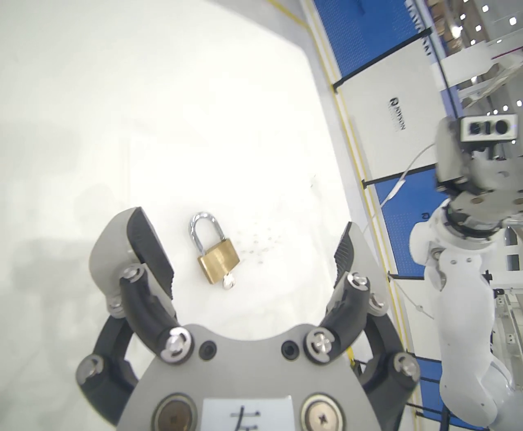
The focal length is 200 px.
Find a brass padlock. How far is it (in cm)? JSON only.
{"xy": [217, 262], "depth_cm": 21.7}
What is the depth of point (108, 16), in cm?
17.3
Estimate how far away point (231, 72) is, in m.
0.286
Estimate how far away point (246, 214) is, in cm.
27.1
